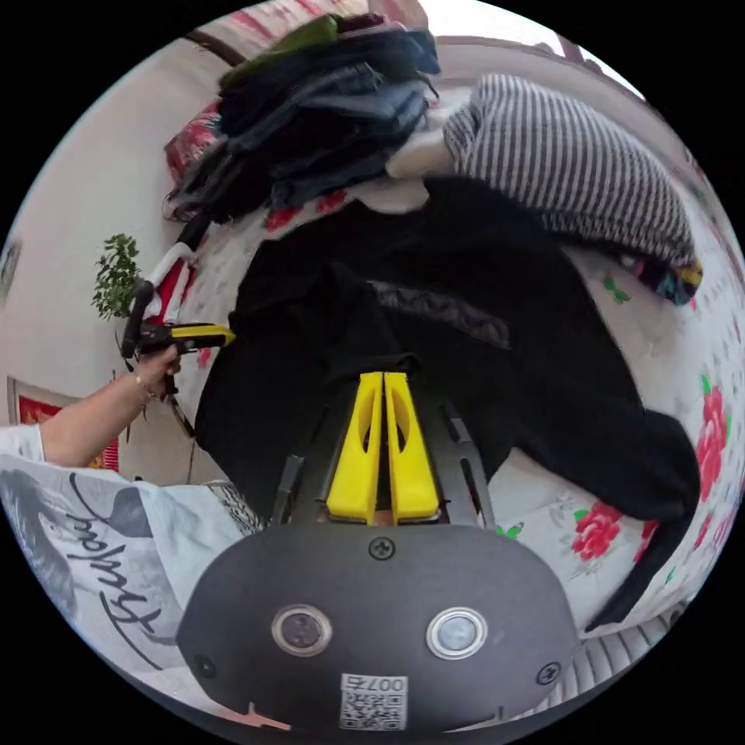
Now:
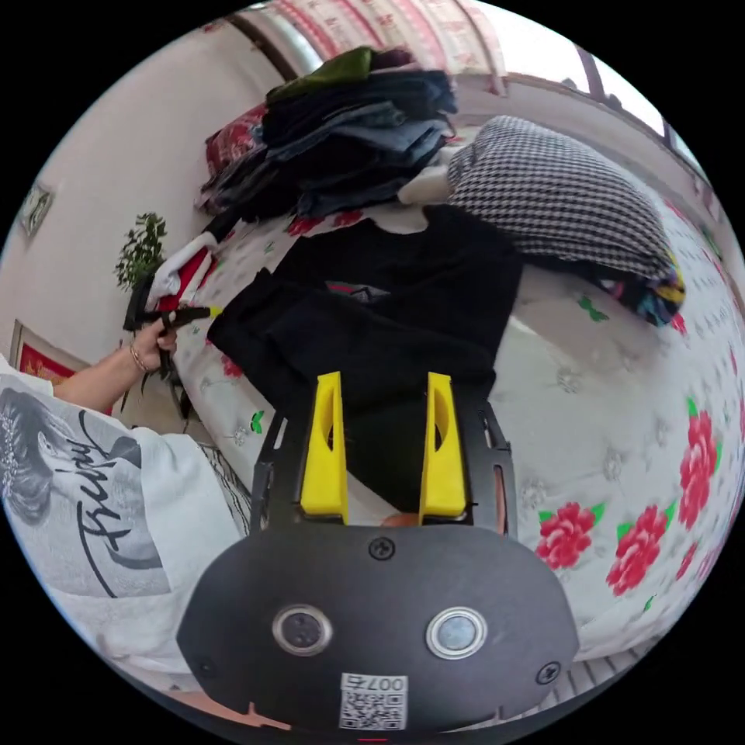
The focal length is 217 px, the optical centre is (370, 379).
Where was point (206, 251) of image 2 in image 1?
[181, 262]
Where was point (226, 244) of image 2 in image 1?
[203, 251]
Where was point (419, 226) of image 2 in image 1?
[417, 203]
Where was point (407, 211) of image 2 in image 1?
[398, 186]
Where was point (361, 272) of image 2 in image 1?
[360, 263]
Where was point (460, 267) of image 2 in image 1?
[482, 250]
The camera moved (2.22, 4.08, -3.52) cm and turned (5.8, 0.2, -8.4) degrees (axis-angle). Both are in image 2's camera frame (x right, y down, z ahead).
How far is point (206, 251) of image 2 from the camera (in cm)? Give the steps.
In image 1: (181, 262)
Lens distortion: too large to triangulate
Depth by eye ≈ 63.5 cm
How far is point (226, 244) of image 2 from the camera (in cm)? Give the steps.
In image 1: (203, 251)
Lens distortion: too large to triangulate
Depth by eye ≈ 71.8 cm
